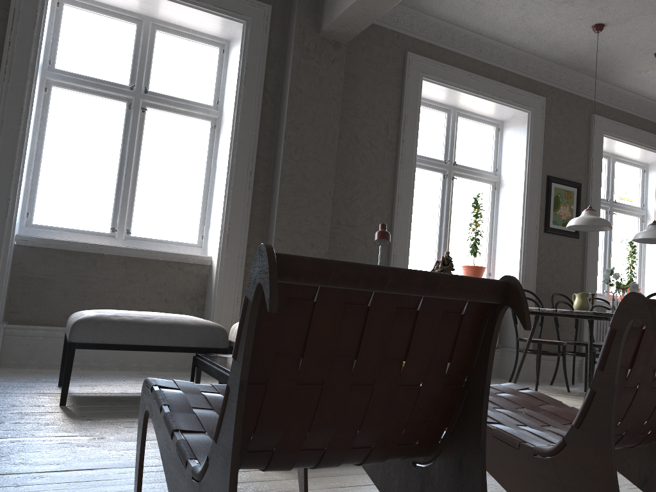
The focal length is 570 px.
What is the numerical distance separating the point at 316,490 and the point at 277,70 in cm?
358

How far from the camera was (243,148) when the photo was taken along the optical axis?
444 cm

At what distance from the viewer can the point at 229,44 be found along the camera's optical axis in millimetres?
4844

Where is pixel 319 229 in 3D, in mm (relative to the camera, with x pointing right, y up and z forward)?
(-260, 136, 4534)

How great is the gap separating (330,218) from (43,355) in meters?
2.36

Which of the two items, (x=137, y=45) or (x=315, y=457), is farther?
(x=137, y=45)

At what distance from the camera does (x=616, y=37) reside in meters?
5.29

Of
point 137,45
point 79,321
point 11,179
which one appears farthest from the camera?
point 137,45

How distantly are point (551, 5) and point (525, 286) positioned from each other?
2.64 metres

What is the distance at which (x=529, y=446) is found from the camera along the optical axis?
1.45 metres

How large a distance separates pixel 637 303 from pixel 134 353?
3.79 m

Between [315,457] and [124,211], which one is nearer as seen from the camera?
[315,457]

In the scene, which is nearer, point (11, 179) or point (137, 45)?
point (11, 179)

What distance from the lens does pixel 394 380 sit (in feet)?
3.49

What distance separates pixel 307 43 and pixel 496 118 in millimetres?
2550

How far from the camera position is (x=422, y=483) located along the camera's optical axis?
122cm

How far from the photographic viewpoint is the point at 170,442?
48.3 inches

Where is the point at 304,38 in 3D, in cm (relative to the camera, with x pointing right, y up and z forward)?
(-38, 167, 455)

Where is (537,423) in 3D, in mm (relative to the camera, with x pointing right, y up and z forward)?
(570, -547, 1753)

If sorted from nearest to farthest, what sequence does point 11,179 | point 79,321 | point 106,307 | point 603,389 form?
point 603,389 < point 79,321 < point 11,179 < point 106,307

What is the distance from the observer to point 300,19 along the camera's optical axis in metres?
4.54

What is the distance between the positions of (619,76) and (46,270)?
582cm

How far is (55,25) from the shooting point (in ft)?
13.9
